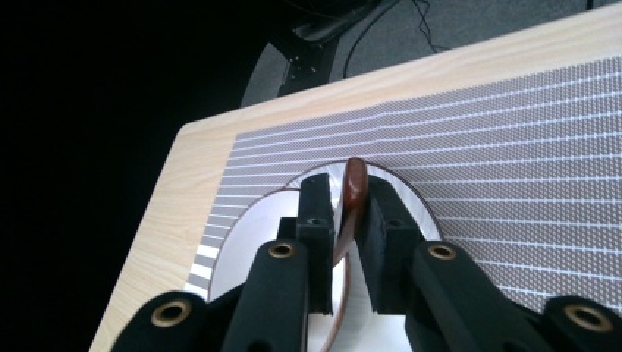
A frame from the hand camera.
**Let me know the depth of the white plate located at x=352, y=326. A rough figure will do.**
The white plate located at x=352, y=326 lies at roughly 157 millimetres from the camera.

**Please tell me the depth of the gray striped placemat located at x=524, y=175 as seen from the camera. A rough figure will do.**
The gray striped placemat located at x=524, y=175 sits 190 millimetres from the camera.

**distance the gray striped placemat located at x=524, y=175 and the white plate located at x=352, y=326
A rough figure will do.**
The straight-line distance between the gray striped placemat located at x=524, y=175 and the white plate located at x=352, y=326 is 135 millimetres.

